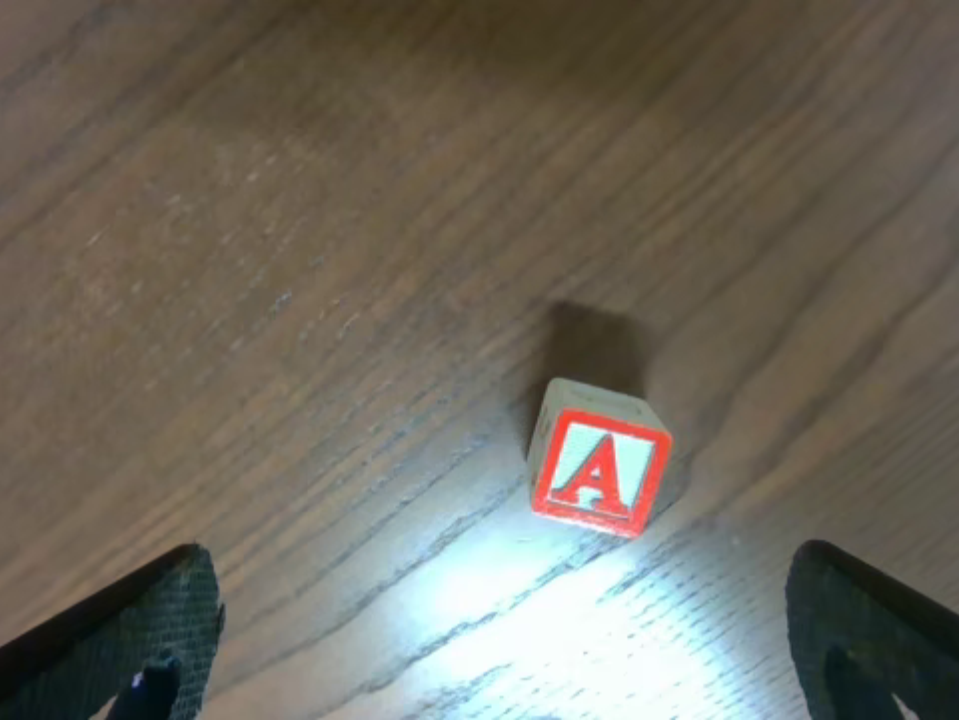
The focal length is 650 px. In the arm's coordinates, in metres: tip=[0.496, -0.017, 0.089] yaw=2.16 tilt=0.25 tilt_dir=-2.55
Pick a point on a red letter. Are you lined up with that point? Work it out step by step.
Red letter: at (594, 477)
Where the gripper would land: (495, 414)
Gap right in the picture ≈ 0.025 m
Gap up in the picture ≈ -0.008 m
Picture right, in the arm's axes = (cos(yaw), sin(yaw)) = (cos(2.16), sin(2.16)) = (-0.556, 0.831)
Picture up, in the arm's axes = (-sin(yaw), cos(yaw)) = (-0.831, -0.556)
Move = gap right × picture right + gap up × picture up = 0.025 × (-0.556, 0.831) + (-0.008) × (-0.831, -0.556) = (-0.007, 0.025) m
Target = tip + move = (0.496, -0.017) + (-0.007, 0.025) = (0.489, 0.008) m
Distance to move = √((-0.007)² + 0.025²) = 0.026 m
Lined up (within 0.02 m)? 0.026 ≥ 0.02, so no
